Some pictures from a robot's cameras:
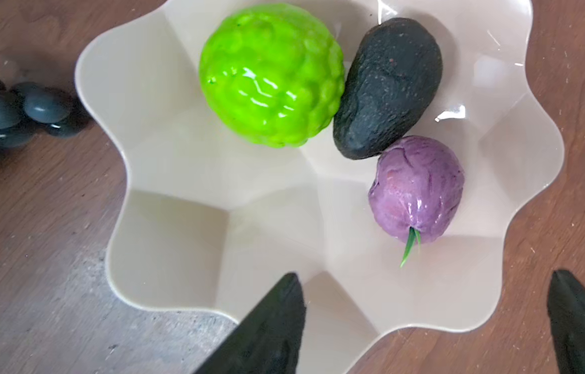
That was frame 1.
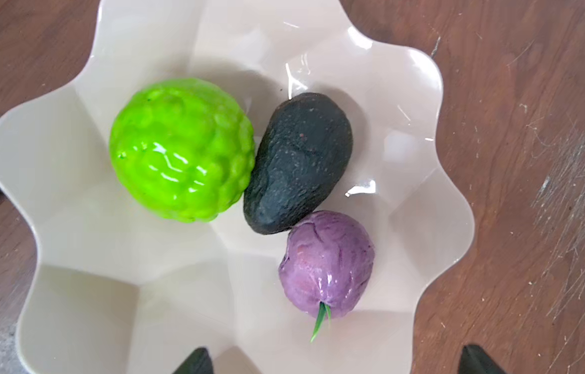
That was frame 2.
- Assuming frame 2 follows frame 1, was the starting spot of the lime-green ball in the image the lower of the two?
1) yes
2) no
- 2
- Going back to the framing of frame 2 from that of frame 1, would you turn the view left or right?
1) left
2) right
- 2
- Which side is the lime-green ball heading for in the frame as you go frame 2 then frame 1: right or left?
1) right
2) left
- 1
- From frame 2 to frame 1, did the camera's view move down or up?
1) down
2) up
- 1
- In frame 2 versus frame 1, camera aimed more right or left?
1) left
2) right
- 2
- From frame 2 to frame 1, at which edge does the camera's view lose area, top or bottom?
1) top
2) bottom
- 1
